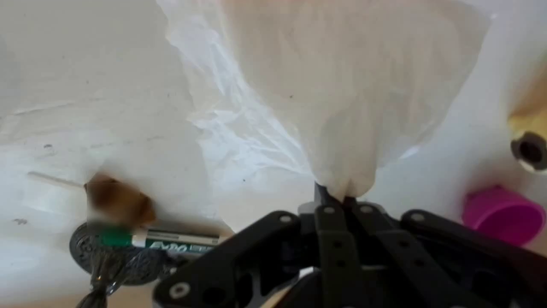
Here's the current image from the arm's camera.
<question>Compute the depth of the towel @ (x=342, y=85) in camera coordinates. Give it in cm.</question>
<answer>About 16.3 centimeters.</answer>
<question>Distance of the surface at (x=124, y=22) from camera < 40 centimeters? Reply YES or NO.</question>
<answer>YES.</answer>
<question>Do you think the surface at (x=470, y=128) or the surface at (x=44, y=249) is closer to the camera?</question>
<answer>The surface at (x=470, y=128).</answer>
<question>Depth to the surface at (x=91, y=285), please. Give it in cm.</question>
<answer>About 28.9 centimeters.</answer>
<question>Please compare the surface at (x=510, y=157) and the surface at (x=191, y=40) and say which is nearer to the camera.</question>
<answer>The surface at (x=191, y=40).</answer>
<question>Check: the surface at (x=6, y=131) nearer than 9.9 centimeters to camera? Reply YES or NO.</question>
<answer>NO.</answer>
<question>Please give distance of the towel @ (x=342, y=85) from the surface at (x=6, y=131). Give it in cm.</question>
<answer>About 26.0 centimeters.</answer>
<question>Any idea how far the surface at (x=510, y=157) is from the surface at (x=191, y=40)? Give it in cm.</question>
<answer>About 27.7 centimeters.</answer>
